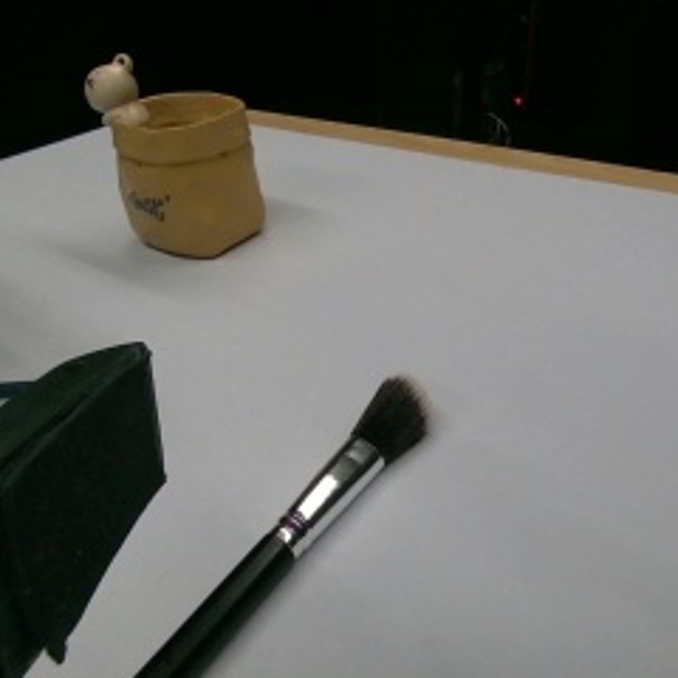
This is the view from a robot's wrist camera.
1. The tan cup lands on which side, left or right, if the image is flipped side-to-side?
right
2. If you push the tan cup toward the centre of the photo, on which side of it are you, right or left?
left
